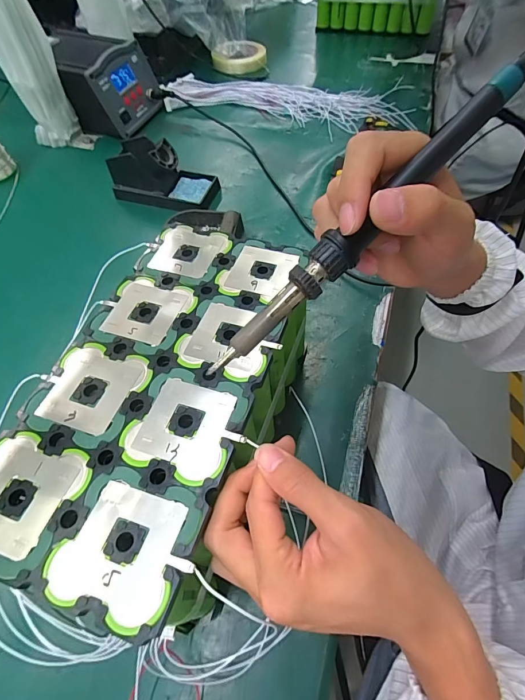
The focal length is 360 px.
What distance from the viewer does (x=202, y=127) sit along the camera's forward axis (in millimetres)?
670

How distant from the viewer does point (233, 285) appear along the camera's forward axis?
0.950 ft

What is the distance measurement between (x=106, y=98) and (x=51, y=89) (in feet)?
0.26

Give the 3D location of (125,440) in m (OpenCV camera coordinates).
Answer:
(-0.081, 0.054, 0.225)

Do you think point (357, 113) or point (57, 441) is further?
point (357, 113)

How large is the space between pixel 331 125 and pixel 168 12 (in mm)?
394

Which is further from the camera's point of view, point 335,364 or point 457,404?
point 457,404

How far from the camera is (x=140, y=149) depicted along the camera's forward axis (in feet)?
1.78

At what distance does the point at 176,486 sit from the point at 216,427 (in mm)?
39

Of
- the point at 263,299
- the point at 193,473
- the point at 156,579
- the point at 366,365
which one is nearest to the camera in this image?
the point at 156,579

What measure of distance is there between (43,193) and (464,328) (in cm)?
68.5

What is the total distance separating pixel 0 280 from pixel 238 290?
16.39 inches

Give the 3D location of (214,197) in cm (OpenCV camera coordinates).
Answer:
(-7.3, -24.2, 57.6)

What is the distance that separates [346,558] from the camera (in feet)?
0.56

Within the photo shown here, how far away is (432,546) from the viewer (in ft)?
1.41

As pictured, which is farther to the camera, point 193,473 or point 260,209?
point 260,209

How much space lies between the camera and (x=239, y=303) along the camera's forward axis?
27.8cm

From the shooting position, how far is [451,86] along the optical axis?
2.937 ft

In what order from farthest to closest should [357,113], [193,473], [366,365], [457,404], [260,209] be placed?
[457,404] > [357,113] > [260,209] > [366,365] > [193,473]

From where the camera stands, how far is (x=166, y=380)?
0.804ft

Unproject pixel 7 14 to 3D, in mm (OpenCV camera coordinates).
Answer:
(-347, -461, 511)

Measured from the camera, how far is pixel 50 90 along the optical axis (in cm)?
58.9

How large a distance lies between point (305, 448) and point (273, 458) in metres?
0.17
